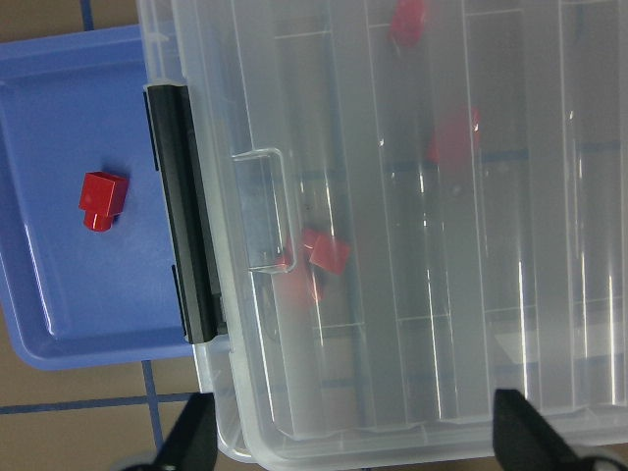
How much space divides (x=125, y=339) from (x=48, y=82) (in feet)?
0.899

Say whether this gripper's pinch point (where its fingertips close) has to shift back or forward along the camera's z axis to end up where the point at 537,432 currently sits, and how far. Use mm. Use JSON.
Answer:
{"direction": "back", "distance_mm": 43}

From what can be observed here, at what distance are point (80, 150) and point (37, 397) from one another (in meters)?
0.286

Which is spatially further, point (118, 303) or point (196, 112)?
point (118, 303)

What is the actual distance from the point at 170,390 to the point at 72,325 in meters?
0.128

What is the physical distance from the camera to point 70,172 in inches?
18.46

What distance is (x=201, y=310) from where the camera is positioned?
30.5 cm

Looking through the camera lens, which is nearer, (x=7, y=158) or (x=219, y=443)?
(x=219, y=443)

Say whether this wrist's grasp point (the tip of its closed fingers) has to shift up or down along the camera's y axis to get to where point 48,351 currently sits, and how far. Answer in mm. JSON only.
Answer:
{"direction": "down", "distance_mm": 65}

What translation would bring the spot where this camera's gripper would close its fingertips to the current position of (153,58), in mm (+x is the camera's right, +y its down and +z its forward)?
(-115, -170, 125)

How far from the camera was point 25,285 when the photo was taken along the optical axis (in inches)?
18.81

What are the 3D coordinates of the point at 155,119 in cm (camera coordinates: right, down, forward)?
(-10.2, -7.5, 28.7)

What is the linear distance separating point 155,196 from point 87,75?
135 millimetres

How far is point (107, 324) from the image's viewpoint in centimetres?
49.6

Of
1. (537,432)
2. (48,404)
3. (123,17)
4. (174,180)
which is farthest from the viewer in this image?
(48,404)

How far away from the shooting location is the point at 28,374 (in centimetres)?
50.9

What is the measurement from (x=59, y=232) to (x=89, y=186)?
7.5 centimetres

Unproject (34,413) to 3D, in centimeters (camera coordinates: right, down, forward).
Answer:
(-32.2, 20.2, 51.8)

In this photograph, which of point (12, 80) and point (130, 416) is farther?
point (130, 416)

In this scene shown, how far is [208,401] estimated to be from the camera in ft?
0.452

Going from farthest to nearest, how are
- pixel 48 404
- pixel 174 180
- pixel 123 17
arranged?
1. pixel 48 404
2. pixel 123 17
3. pixel 174 180

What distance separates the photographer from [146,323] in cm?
49.5

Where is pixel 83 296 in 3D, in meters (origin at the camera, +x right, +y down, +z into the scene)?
(-0.251, 0.064, 0.491)

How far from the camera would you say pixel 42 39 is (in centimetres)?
42.3

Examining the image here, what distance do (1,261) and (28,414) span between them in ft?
0.619

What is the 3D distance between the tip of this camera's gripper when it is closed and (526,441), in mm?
59

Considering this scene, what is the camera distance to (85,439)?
52.3 centimetres
